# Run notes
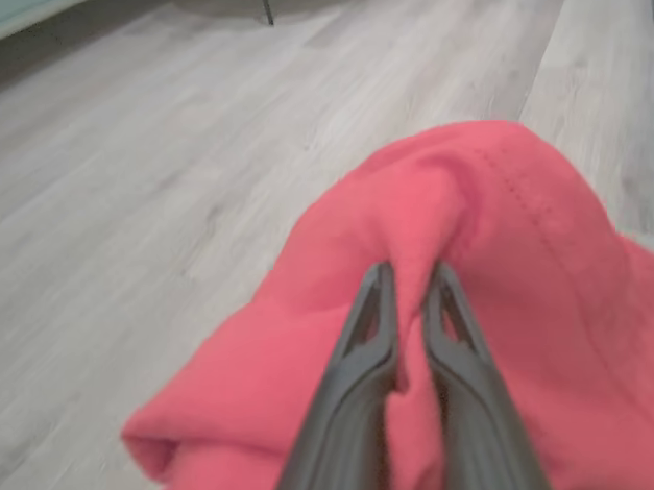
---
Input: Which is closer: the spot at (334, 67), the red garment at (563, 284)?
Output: It's the red garment at (563, 284).
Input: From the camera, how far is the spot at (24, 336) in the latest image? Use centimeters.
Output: About 86.5 cm.
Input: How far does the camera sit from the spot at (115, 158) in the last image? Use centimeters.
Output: I'd estimate 124.2 cm.
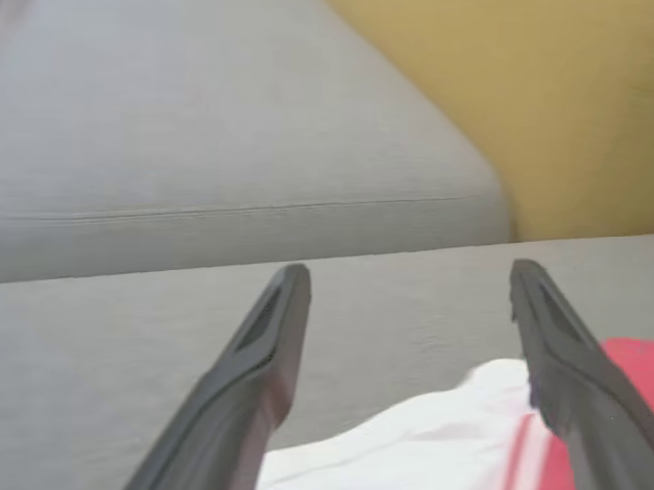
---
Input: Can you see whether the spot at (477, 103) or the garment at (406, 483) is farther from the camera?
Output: The spot at (477, 103) is the more distant one.
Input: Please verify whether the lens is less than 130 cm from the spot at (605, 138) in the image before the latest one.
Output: Yep
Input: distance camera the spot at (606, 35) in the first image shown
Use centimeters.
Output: I'd say 133.6 cm.
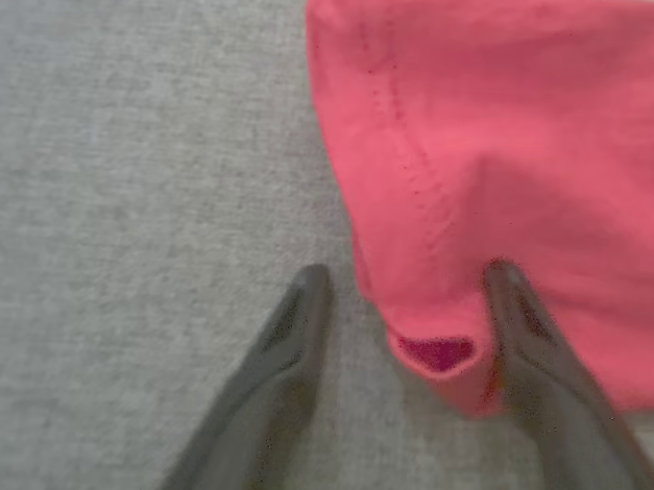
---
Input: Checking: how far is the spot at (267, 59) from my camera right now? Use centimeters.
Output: Depth: 12.2 cm.
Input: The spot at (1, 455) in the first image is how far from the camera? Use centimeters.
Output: Around 71.3 cm.
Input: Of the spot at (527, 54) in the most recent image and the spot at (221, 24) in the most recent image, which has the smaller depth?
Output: The spot at (527, 54) in the most recent image is closer to the camera.
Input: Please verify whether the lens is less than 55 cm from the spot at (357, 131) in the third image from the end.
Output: Nope
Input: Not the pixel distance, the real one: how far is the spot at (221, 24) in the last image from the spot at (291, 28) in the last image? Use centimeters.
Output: 1.7 cm
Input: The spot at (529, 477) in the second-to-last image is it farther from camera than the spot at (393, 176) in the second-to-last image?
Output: Nope
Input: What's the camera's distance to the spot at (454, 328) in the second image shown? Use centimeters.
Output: Roughly 30.5 cm from the viewpoint.
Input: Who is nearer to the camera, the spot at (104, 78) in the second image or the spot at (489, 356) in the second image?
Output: Looks like the spot at (489, 356) in the second image.
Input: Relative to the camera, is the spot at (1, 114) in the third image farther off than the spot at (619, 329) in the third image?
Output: Yep
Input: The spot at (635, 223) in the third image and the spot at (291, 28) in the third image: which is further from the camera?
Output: The spot at (291, 28) in the third image.
